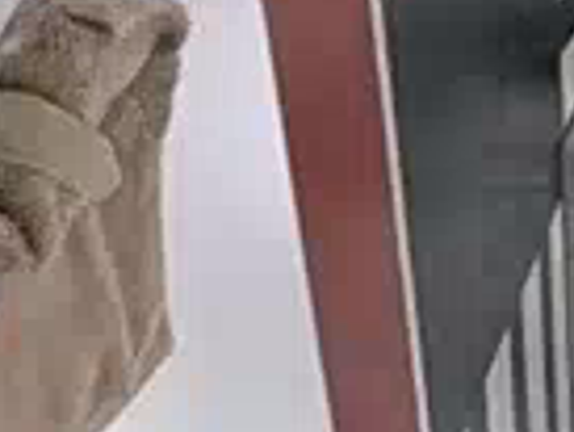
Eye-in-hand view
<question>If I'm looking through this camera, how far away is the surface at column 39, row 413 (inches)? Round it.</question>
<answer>around 14 in</answer>
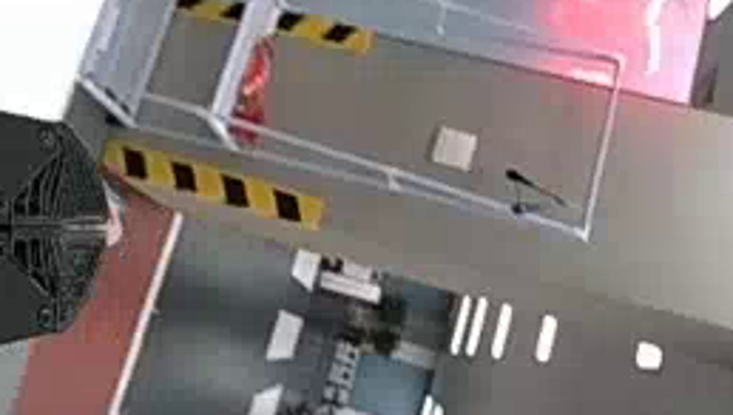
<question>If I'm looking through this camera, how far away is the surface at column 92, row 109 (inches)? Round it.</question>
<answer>around 76 in</answer>
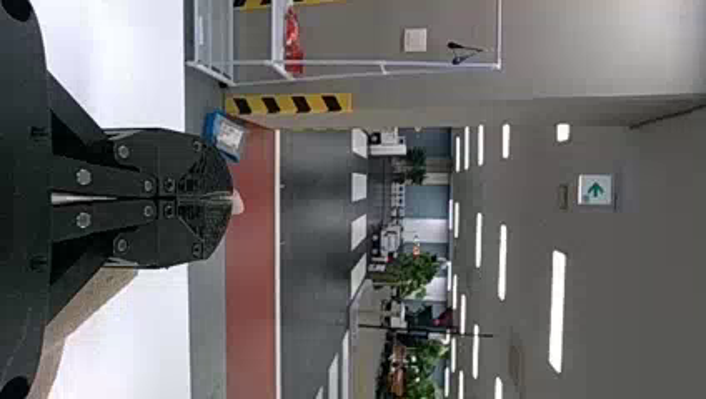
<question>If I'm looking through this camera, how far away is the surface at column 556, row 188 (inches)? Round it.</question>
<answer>around 152 in</answer>
